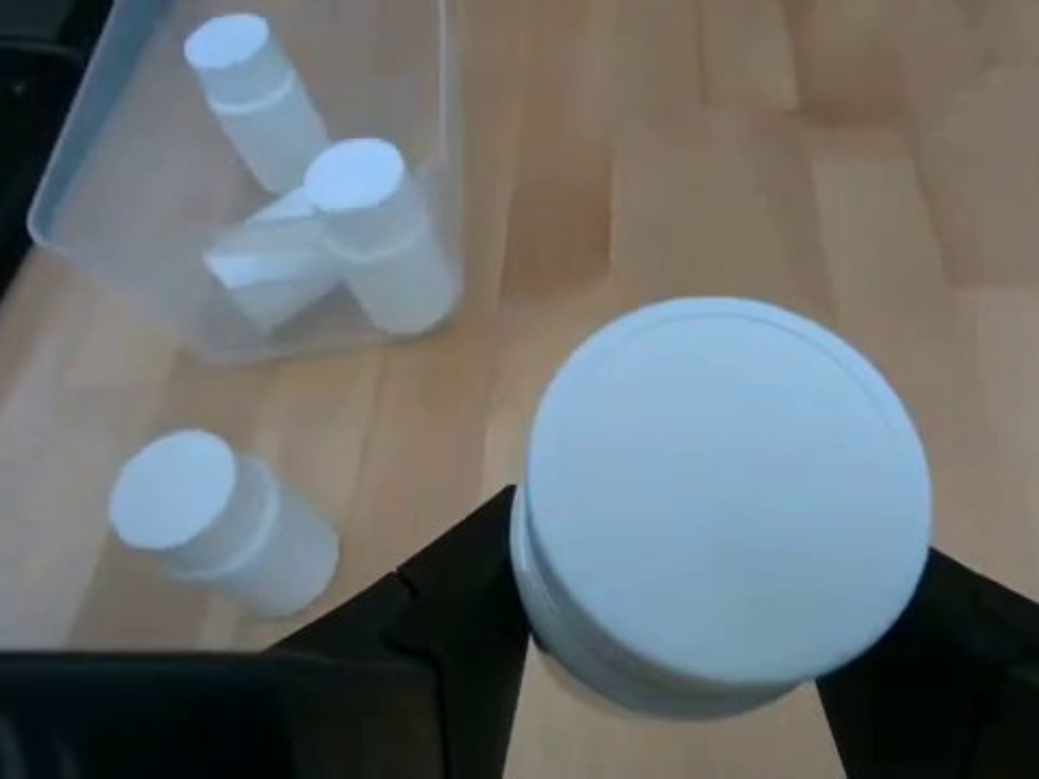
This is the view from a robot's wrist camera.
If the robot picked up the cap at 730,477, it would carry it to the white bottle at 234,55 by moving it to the left in the frame.
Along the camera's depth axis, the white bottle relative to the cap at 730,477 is farther.
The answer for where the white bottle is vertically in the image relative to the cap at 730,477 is up.
